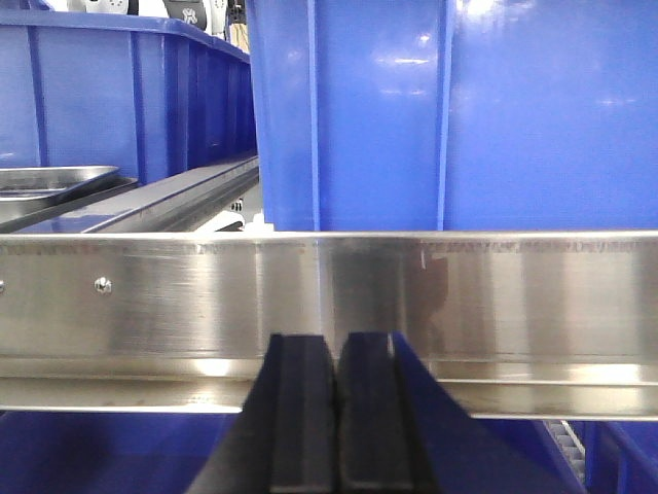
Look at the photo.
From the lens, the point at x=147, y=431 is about 879 mm away.
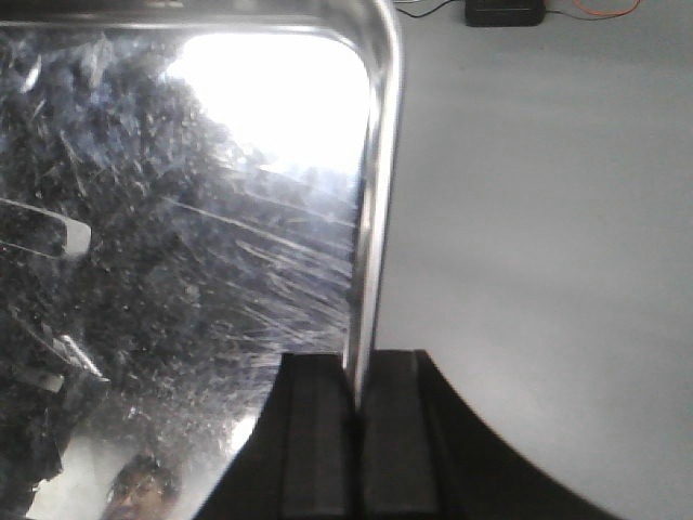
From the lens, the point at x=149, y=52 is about 183 mm away.
